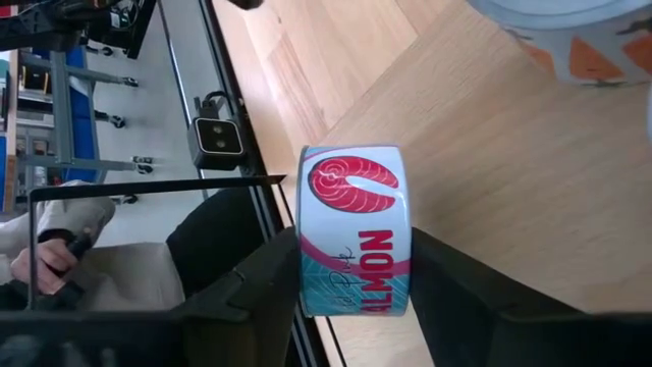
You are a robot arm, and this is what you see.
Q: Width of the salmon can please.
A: 33 millimeters
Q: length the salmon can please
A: 52 millimeters
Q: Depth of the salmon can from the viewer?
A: 93 millimeters
